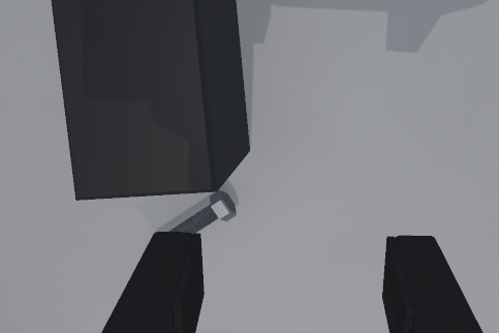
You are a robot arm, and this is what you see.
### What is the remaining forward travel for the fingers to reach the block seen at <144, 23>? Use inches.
1.6 in.

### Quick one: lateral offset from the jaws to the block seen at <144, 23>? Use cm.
Left: 3.8 cm.

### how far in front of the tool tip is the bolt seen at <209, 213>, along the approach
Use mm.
72 mm.

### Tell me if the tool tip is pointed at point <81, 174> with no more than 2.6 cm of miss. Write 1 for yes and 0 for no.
0

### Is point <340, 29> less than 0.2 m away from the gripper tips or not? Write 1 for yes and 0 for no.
1

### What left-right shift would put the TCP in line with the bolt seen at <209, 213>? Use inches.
Left: 1.2 in.

